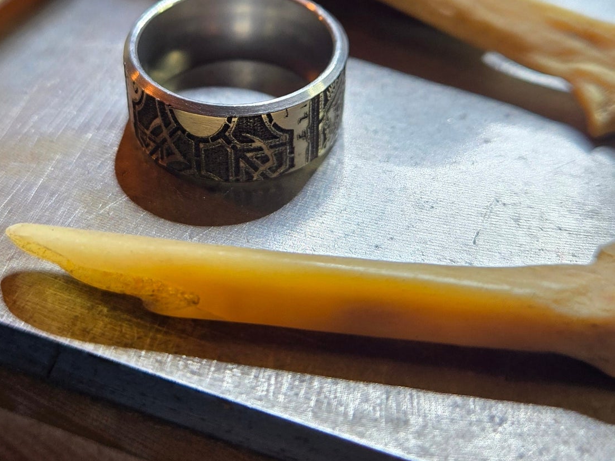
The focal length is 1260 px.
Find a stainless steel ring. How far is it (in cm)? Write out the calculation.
Position in the image: (246, 62)
Edge pixels: (127, 86), (345, 75)
Apparent size = √((345 − 127)² + (86 − 75)²) = 218 px
Real size ≈ 2.3 cm
Distance from the camera = focal length × real size / apparent size = 1260 × 2.3 / 218 = 13.3 cm
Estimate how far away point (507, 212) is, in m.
0.123
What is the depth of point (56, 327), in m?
0.113
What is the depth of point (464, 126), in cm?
13.2
